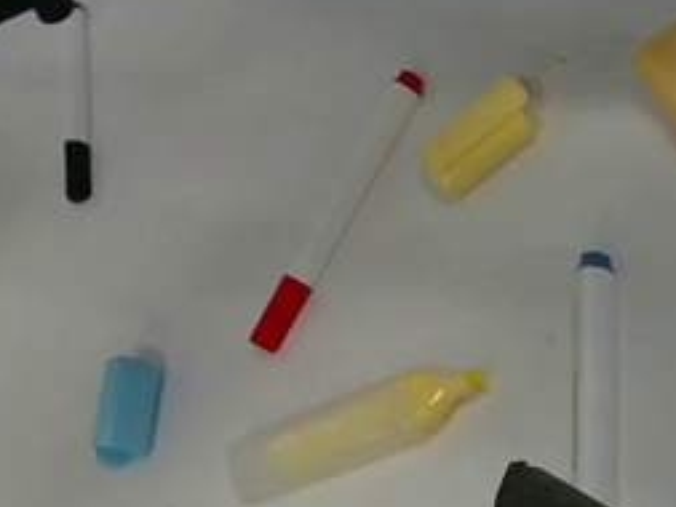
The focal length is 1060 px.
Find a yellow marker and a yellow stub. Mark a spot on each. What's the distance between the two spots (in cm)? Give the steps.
Yellow marker: at (388, 417), depth ≈ 36.4 cm
Yellow stub: at (495, 129), depth ≈ 37.0 cm
Gap in the image plane ≈ 10.8 cm
Depth gap = 37.0 − 36.4 = 0.6 cm
Total distance = √(gap in the image plane² + depth gap²) = √(10.8² + 0.6²) = 10.8 cm
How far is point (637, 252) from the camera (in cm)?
34.1
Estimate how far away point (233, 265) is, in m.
0.442
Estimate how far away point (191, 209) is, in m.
0.468
